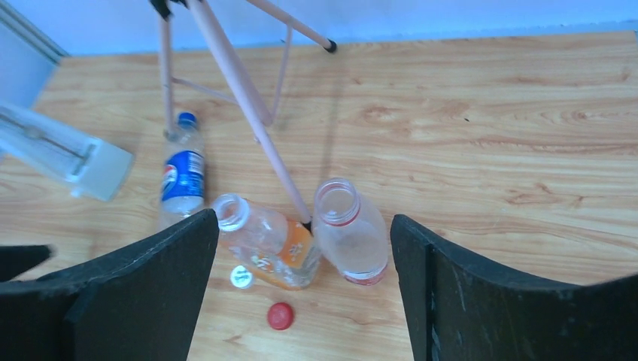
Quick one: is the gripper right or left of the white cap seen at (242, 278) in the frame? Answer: Right.
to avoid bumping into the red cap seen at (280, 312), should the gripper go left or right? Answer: Right.
